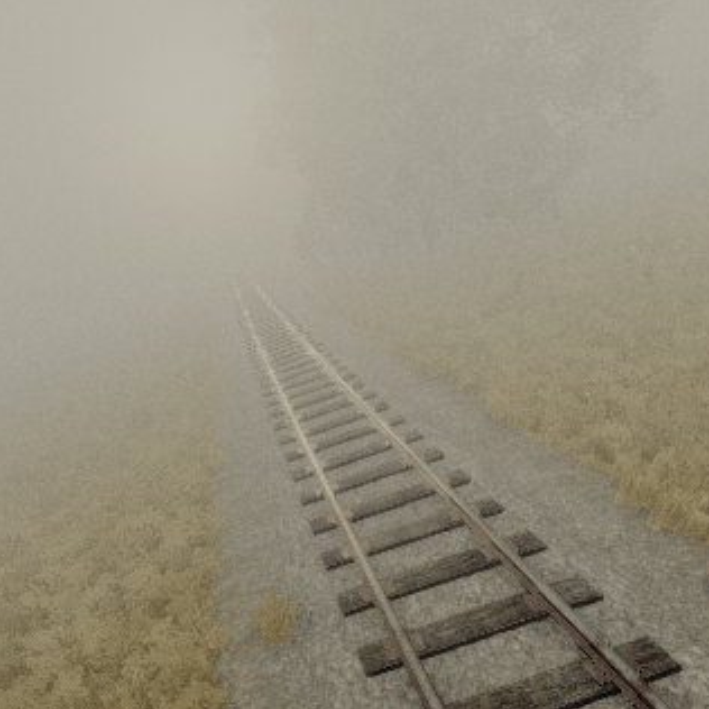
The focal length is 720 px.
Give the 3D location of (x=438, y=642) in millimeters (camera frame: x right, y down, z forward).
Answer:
(834, 2974, 7316)

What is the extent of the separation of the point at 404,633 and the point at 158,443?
13.5 m

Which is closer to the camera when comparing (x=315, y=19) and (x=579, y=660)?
(x=579, y=660)

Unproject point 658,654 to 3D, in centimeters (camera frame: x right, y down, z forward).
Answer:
(258, 262, 647)

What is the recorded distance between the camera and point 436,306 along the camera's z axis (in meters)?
26.3

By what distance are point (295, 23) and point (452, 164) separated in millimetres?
10882

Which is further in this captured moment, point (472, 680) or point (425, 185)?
point (425, 185)

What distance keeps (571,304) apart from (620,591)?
14.6 metres

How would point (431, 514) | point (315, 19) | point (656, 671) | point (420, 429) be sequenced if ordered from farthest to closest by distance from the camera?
1. point (315, 19)
2. point (420, 429)
3. point (431, 514)
4. point (656, 671)

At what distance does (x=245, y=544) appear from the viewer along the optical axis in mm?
11367

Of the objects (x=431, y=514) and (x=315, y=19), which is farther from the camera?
(x=315, y=19)

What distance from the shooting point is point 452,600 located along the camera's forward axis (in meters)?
8.10

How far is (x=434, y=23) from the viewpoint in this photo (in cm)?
3426

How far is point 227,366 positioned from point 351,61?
1640cm

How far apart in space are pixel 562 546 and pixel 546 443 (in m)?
3.57

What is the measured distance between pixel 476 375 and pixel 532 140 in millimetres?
24015

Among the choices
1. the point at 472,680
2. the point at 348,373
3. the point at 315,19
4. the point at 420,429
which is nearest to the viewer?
the point at 472,680

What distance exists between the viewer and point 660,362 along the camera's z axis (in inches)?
581

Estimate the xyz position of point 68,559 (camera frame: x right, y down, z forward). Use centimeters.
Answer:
(-575, 413, 1339)
